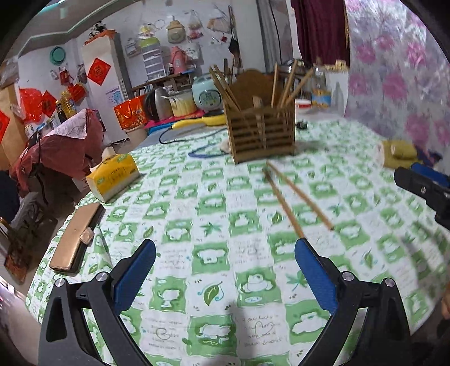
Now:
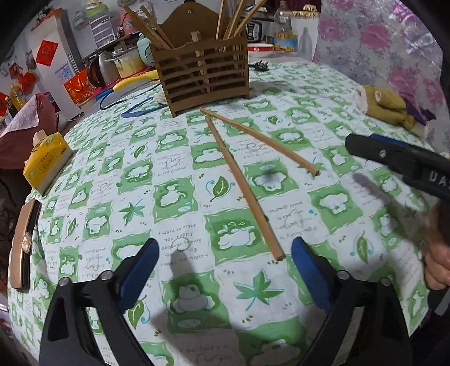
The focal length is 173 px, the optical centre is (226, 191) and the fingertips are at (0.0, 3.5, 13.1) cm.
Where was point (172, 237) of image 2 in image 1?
[243, 246]
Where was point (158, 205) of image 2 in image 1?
[232, 226]
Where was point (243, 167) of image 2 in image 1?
[291, 207]
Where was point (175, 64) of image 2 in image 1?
[241, 123]
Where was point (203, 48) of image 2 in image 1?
[262, 113]
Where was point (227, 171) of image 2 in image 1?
[281, 208]
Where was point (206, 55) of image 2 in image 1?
[264, 119]
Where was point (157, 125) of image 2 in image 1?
[224, 169]
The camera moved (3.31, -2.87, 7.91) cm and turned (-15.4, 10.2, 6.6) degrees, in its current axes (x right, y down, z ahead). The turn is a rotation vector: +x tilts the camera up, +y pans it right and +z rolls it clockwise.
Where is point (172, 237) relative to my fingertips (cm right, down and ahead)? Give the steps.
Same point in image 1: (243, 246)
Lens distortion: too large to triangulate
Depth ≈ 13.4 cm
Right of the camera ≈ -4.4 cm
Down from the camera ≈ 3.7 cm
Offset = (right, down, depth) - fingertips = (-4.4, 3.7, 13.4) - (0.0, 3.5, 13.1) = (-4.4, 0.2, 0.3) cm
Between the fingers? maybe
